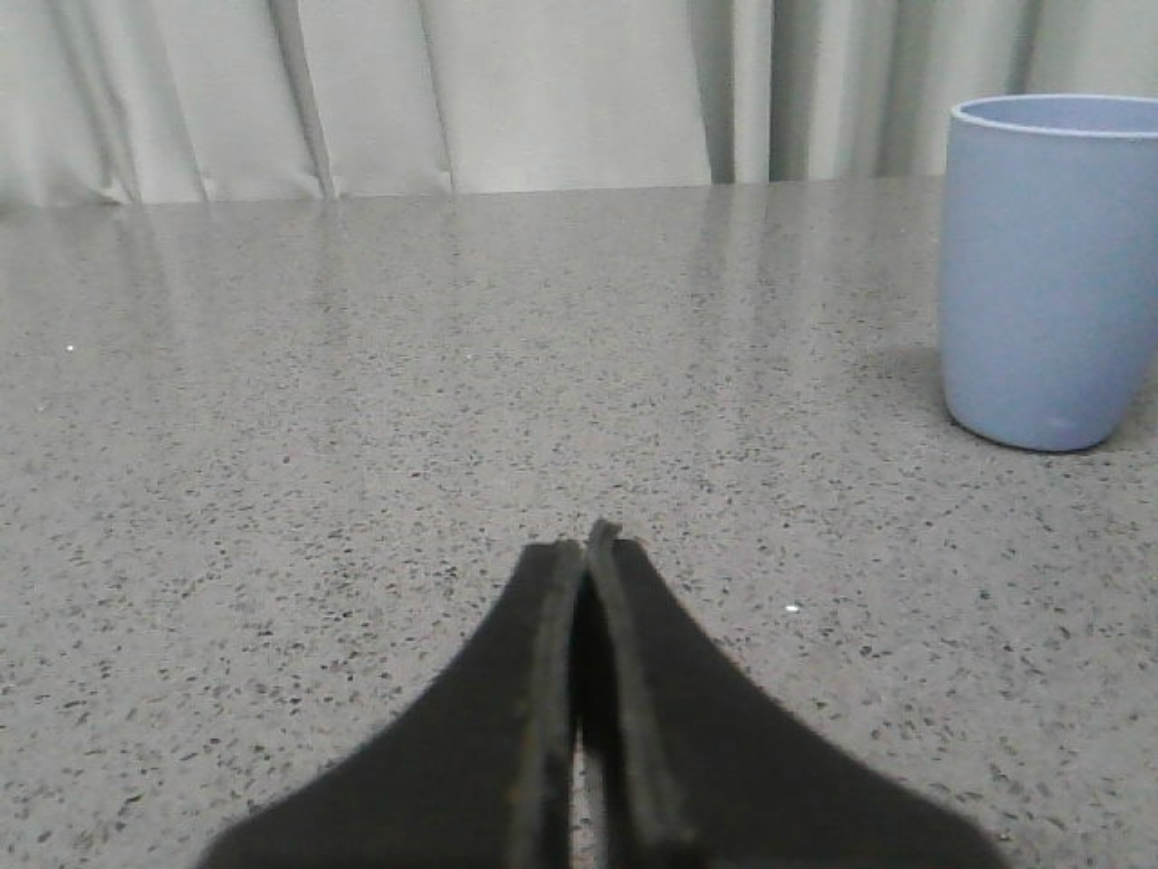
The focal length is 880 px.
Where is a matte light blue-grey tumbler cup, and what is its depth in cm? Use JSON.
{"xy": [1050, 272], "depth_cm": 26.3}
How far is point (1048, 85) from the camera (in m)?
0.68
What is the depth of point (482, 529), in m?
0.27
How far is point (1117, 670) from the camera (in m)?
0.21
